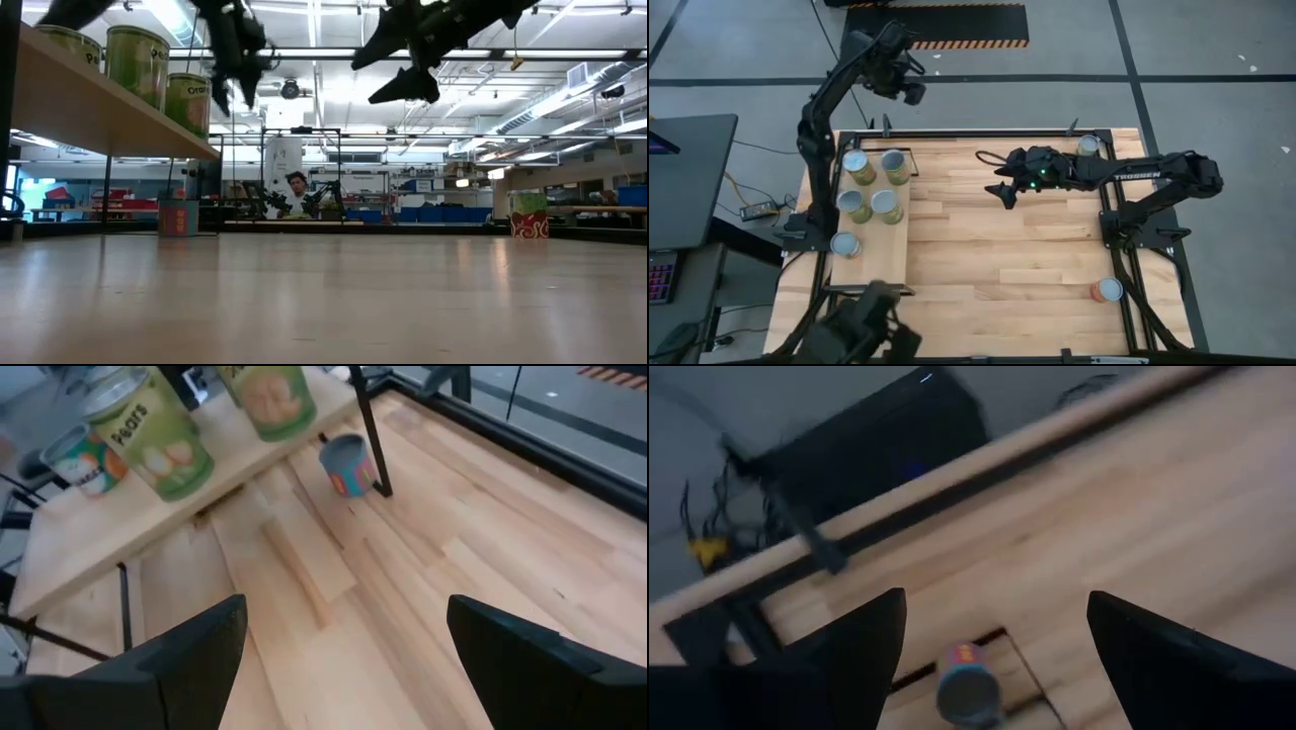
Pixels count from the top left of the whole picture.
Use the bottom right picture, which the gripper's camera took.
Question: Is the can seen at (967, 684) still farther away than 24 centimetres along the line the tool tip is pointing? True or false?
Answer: False.

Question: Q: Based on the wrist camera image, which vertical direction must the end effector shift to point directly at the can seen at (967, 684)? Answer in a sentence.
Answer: For pointing at the can seen at (967, 684), the required shift in the wrist image is down.

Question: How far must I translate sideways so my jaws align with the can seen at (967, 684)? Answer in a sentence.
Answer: For the fingers to line up with the can seen at (967, 684), the hand should shift 1.7 centimetres to the left.

